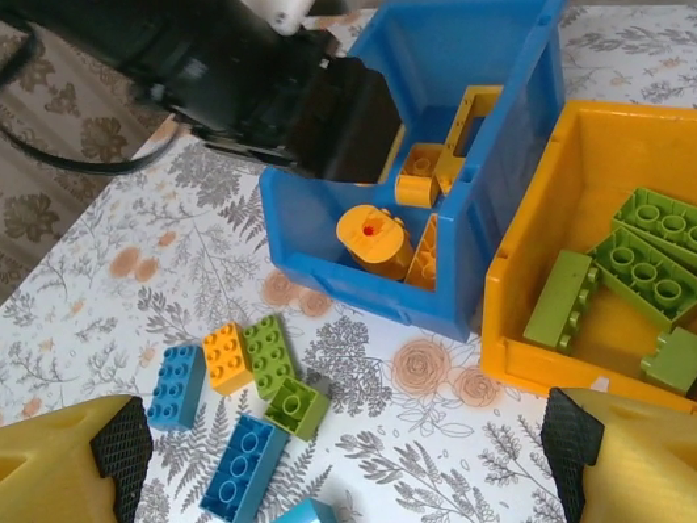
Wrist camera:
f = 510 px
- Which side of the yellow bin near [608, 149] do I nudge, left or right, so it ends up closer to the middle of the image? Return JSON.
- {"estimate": "right"}
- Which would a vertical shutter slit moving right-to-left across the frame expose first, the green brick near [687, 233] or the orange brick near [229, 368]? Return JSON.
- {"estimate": "the green brick"}
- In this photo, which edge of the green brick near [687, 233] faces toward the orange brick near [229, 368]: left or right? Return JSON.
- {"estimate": "left"}
